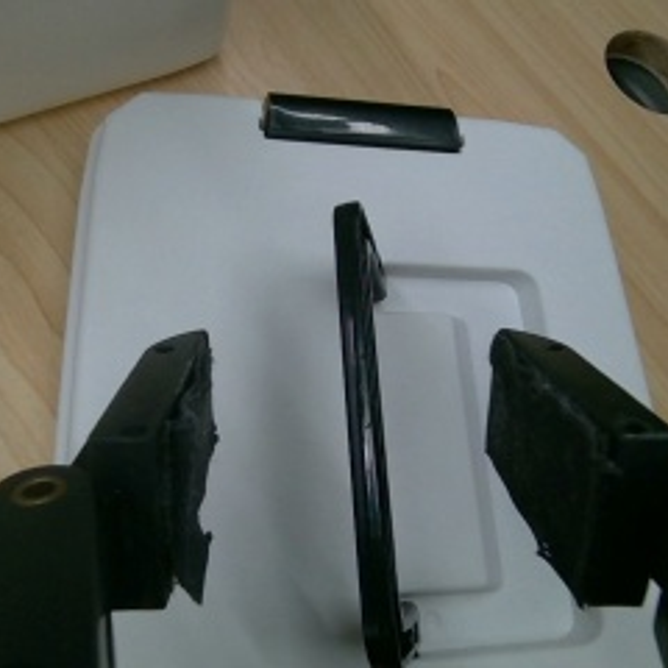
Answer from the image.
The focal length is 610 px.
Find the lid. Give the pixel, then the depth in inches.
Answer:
(x=171, y=251), 7.0 in
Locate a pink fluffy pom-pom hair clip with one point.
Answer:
I don't see any pink fluffy pom-pom hair clip in this image.
